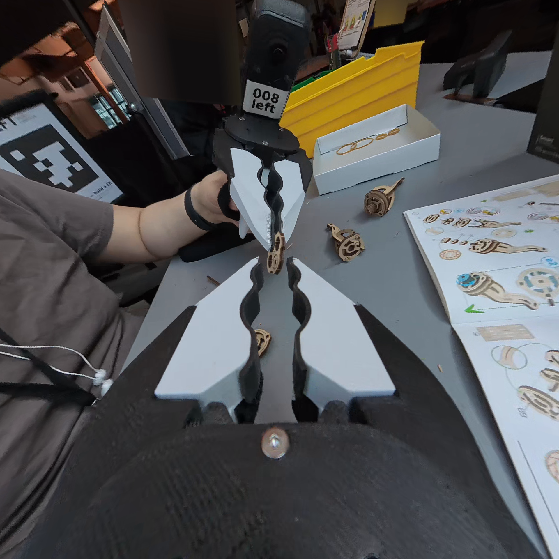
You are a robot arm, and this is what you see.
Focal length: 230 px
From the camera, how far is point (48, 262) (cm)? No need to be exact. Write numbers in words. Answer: Thirty centimetres.
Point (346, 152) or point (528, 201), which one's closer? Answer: Point (528, 201).
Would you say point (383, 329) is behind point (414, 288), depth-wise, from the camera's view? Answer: No.
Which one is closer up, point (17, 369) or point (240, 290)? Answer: Point (240, 290).
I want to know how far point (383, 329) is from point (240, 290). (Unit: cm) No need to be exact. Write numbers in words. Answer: Six centimetres.
